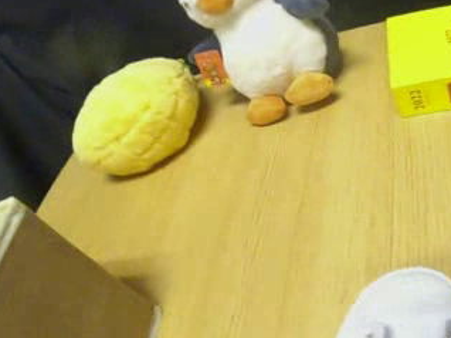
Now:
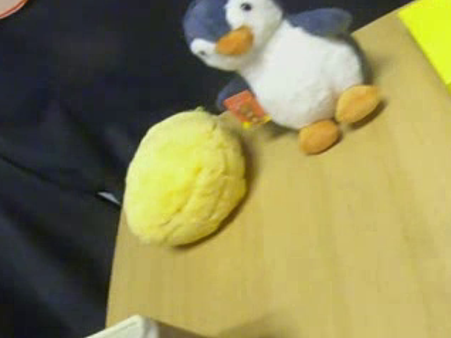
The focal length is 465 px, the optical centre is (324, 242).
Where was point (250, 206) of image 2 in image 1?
[184, 157]
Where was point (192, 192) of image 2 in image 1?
[133, 125]
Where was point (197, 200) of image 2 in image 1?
[135, 135]
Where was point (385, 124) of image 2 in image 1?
[330, 115]
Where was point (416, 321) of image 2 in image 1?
[269, 298]
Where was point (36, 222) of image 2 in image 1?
[10, 131]
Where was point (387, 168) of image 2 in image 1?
[312, 154]
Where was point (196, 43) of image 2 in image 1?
out of view
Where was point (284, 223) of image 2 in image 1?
[203, 182]
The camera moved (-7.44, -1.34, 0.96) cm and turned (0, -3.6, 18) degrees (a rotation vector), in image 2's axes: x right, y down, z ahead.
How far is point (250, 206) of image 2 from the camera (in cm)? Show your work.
Match in image 1: (184, 157)
Lens distortion: too large to triangulate
Depth ≈ 53.0 cm
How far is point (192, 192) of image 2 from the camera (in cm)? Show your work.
Match in image 1: (133, 125)
Lens distortion: too large to triangulate
Depth ≈ 48.0 cm
